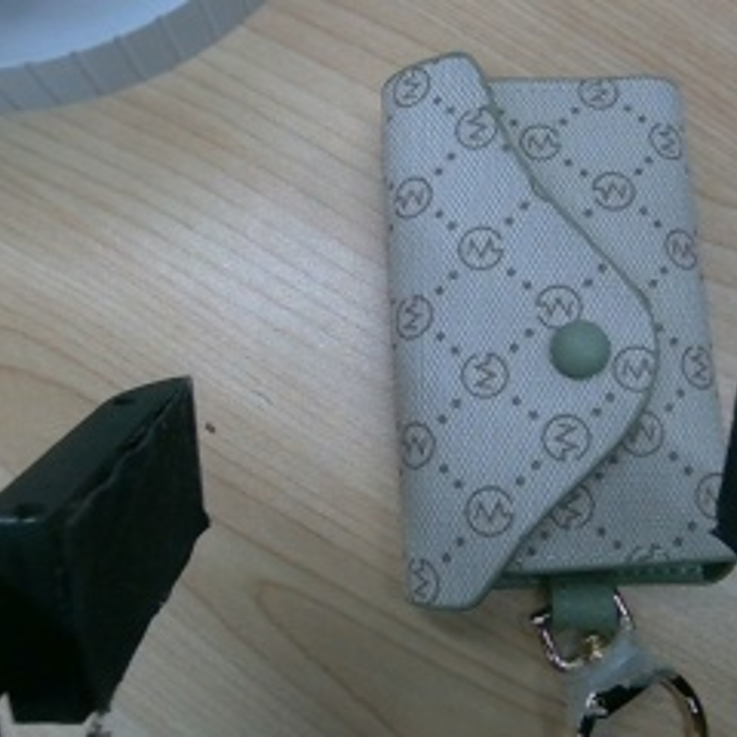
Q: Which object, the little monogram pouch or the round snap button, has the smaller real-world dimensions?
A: the round snap button
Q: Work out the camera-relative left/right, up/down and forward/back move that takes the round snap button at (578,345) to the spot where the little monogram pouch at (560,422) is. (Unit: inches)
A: left: 0.1 inches, down: 0.5 inches and back: 0.0 inches
